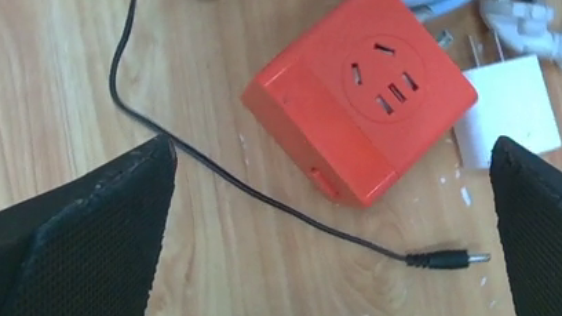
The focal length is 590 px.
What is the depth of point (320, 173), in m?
0.210
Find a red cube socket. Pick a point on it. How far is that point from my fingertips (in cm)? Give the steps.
Where the fingertips would meet: at (331, 149), depth ≈ 14.9 cm
Red cube socket: at (358, 95), depth ≈ 20.3 cm
Ahead = object depth - fingertip depth = 20.3 - 14.9 = 5.4 cm
Right of the fingertips ≈ 0.7 cm
Down from the fingertips ≈ -1.1 cm
Distance = √(ahead² + right² + down²) = √(5.4² + 0.7² + (-1.1)²) = 5.6 cm
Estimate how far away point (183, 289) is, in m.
0.232
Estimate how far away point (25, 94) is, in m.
0.228
